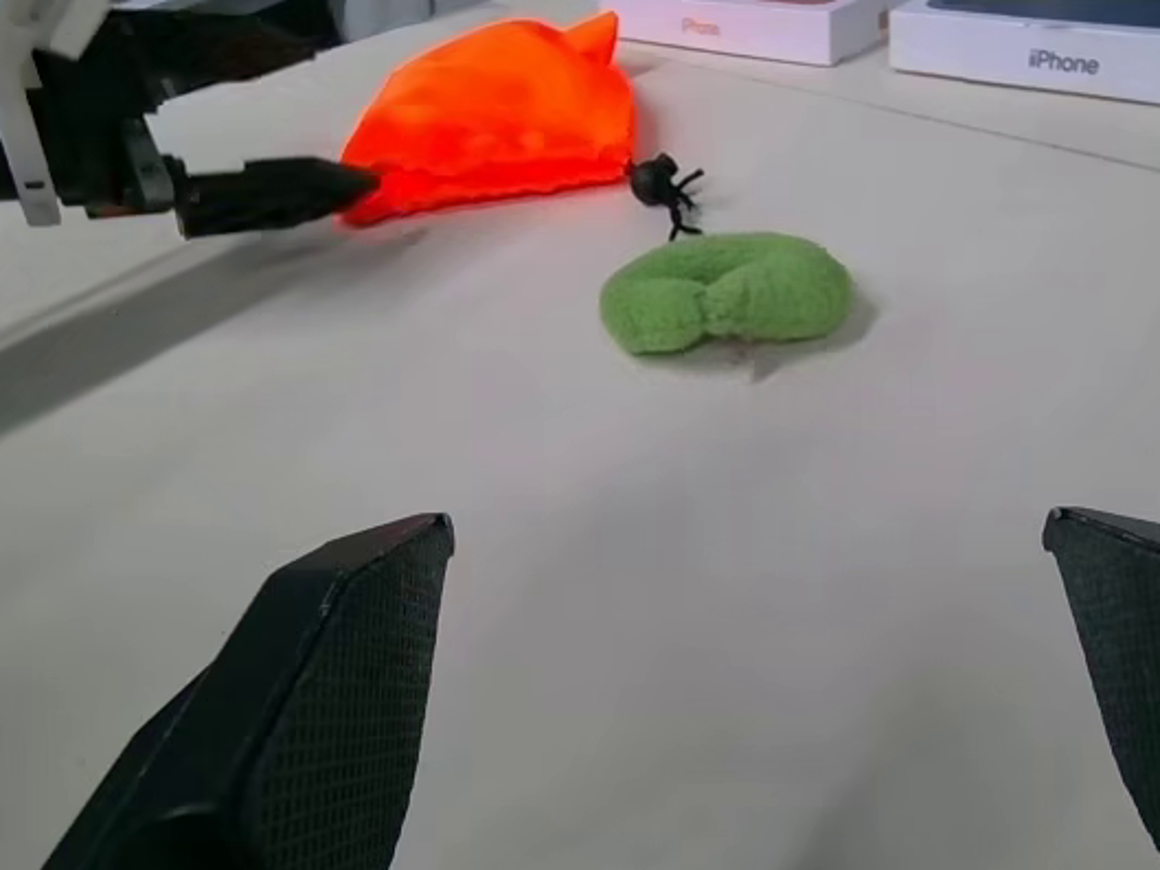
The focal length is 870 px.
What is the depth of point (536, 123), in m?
0.366
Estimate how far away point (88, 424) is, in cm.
27.2
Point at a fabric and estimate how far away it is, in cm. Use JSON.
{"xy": [518, 108], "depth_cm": 37.8}
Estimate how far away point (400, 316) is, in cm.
29.5
